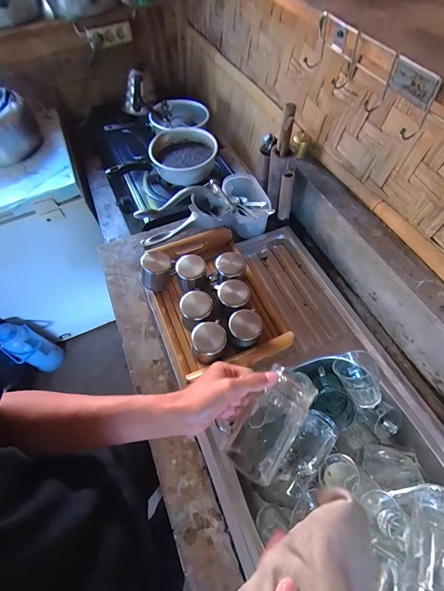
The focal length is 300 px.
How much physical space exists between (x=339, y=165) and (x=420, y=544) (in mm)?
713

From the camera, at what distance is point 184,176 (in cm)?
87.3

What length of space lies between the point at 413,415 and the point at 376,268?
0.905ft

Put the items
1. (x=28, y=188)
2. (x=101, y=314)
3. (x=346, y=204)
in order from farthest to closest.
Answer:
(x=101, y=314), (x=28, y=188), (x=346, y=204)

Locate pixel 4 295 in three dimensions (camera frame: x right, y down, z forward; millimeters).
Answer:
(-887, -1, 1204)

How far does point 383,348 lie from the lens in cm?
60.3

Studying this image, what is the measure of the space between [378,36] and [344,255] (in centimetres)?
39.3

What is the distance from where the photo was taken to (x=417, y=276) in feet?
1.817

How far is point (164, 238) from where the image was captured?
2.443 feet

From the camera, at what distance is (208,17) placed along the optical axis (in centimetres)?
101.6

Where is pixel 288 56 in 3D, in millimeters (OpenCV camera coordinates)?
(170, -608, 750)

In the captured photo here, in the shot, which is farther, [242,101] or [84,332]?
[84,332]

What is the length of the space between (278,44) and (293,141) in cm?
27.0

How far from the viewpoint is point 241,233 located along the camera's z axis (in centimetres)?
79.0

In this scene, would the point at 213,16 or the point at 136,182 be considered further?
the point at 213,16

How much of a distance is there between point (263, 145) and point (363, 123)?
223mm

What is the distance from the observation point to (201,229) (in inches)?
29.08

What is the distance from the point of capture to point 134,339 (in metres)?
0.635

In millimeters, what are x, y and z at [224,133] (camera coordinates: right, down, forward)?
(9, -631, 1148)

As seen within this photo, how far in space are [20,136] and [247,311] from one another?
1.033 m

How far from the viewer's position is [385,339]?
613mm

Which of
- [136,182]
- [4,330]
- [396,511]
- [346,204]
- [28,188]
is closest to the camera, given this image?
[396,511]

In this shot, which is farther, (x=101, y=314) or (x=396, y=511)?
(x=101, y=314)
